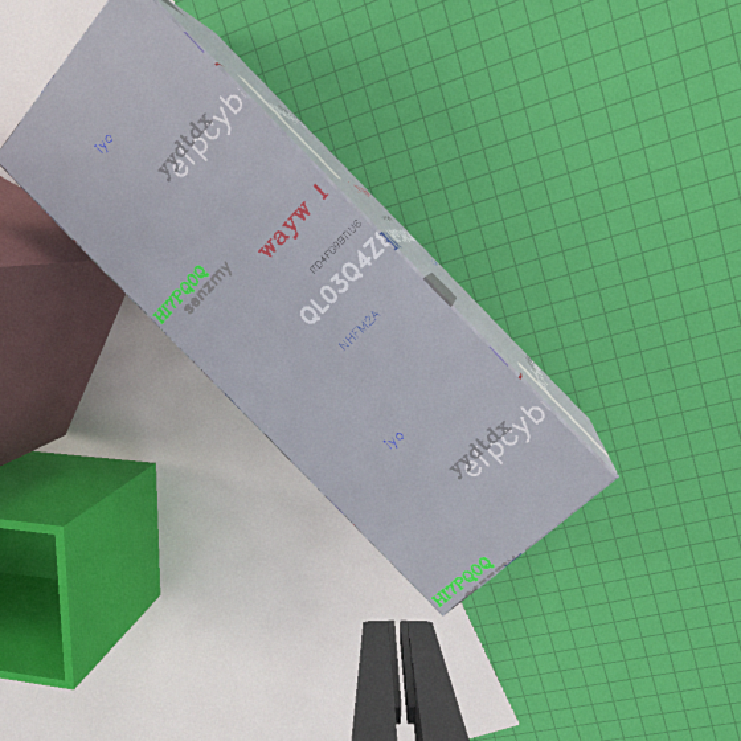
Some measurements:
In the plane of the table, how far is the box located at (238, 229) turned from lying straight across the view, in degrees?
45 degrees
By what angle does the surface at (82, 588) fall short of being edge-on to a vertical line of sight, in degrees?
0 degrees
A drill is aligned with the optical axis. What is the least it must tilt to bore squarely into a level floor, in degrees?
15 degrees
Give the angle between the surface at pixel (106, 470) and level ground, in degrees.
90 degrees
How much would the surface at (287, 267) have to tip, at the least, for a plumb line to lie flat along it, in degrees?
90 degrees
